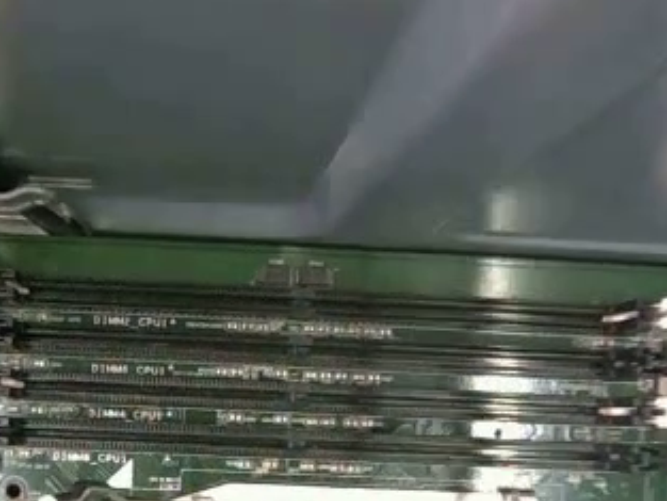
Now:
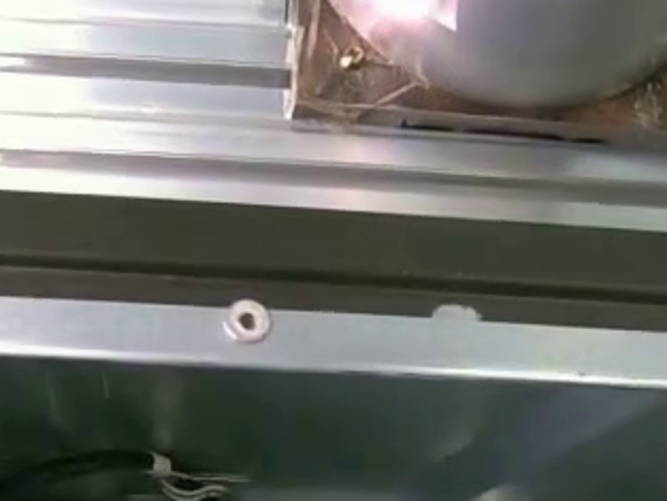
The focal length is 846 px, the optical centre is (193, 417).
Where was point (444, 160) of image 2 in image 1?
out of view
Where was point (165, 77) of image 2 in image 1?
out of view
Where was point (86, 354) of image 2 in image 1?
out of view
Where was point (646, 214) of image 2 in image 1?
out of view
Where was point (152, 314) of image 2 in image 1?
out of view
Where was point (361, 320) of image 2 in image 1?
out of view
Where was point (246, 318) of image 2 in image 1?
out of view
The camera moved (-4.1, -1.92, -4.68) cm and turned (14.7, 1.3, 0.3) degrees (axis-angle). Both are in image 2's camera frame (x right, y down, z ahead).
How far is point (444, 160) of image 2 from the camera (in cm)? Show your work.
Same point in image 1: out of view, so can't triangulate
Depth by eye ~ 30.1 cm
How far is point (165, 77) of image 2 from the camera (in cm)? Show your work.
Same point in image 1: out of view, so can't triangulate
Depth by eye ~ 30.4 cm
